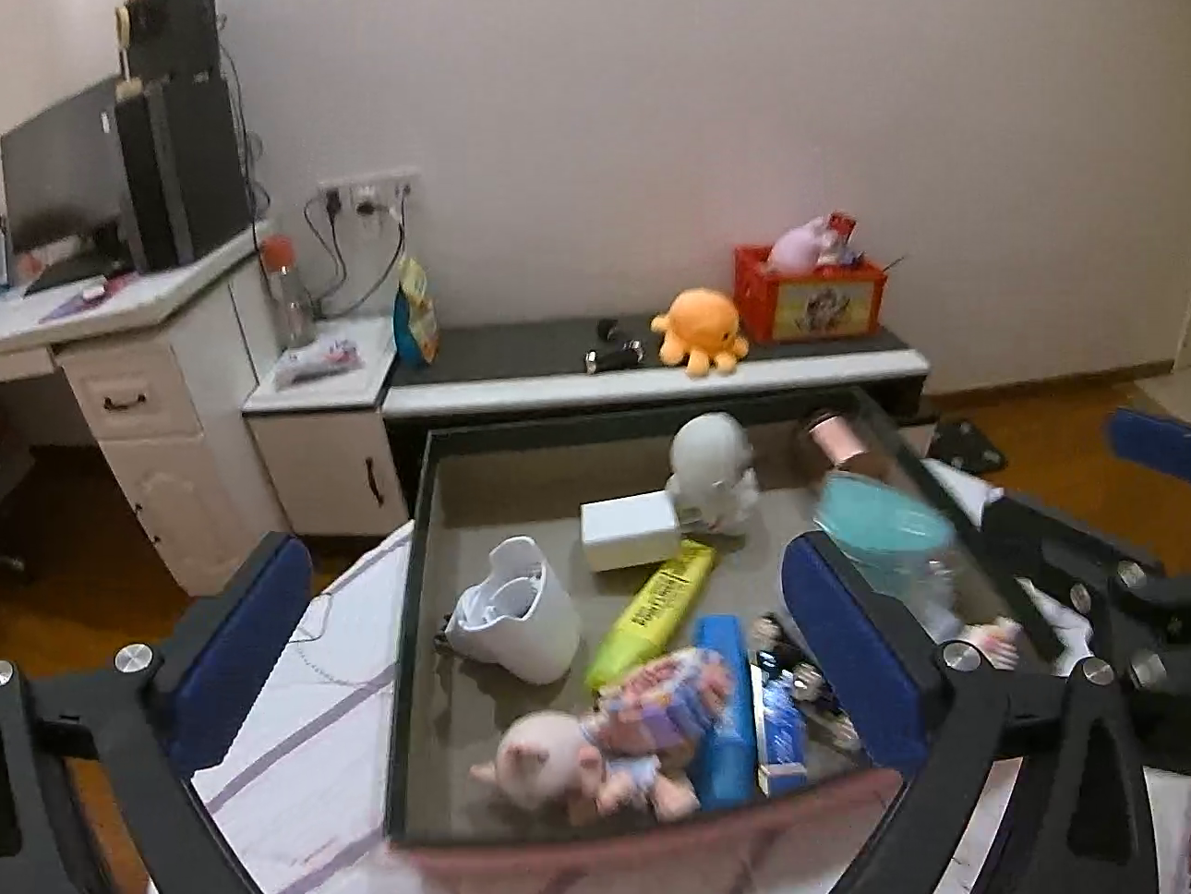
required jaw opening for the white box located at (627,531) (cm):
5
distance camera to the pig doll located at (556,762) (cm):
16
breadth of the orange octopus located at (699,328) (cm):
17
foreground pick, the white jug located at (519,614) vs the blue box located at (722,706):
blue box
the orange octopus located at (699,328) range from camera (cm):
109
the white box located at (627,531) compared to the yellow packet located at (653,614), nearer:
yellow packet
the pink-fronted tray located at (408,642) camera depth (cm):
21
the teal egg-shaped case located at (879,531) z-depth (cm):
21
